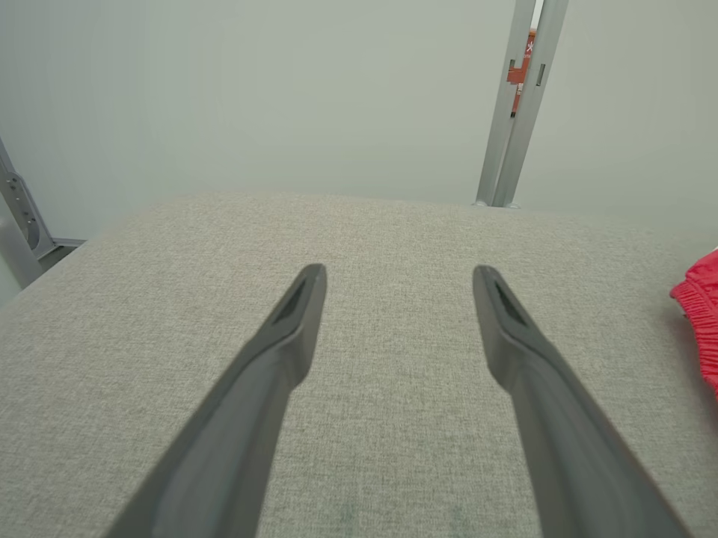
The camera sees the grey fabric cushion located at [389, 246] at a depth of 332 mm.
The camera is separated from point [4, 59] by 665 mm.
Weighing point [77, 410] against point [385, 214] for camera distance, the nearer is point [77, 410].
The range from the camera to point [336, 480] is 176 mm.
From the camera's viewpoint, the closer of point [390, 227] and point [82, 123] is point [390, 227].
Point [692, 211] lies at roughly 682 mm from the camera.
